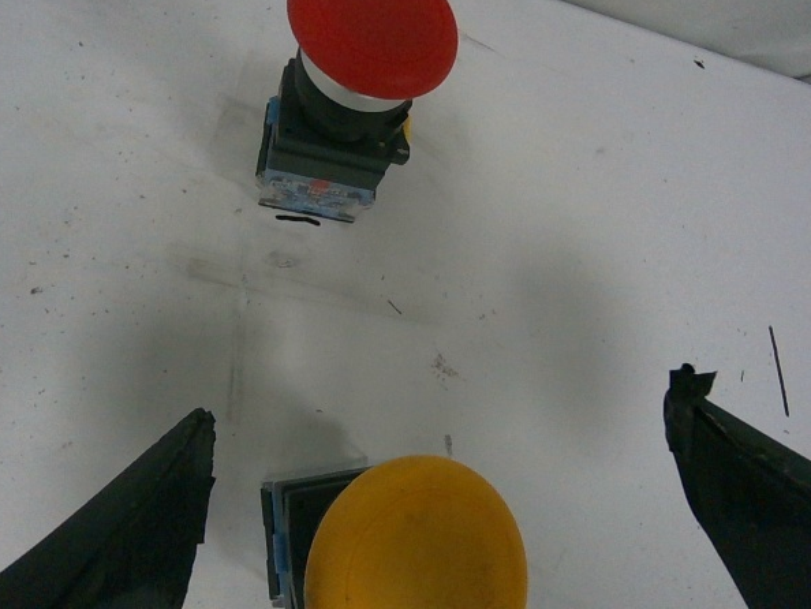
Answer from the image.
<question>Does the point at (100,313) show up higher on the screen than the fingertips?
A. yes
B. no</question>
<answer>A</answer>
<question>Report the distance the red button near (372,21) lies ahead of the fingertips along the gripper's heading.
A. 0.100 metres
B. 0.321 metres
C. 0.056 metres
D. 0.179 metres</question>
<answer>C</answer>
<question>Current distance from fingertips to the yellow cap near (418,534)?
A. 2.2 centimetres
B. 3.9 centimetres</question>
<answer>A</answer>
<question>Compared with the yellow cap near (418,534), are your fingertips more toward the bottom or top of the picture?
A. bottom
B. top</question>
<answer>B</answer>
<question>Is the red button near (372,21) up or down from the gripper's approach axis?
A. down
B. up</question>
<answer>B</answer>
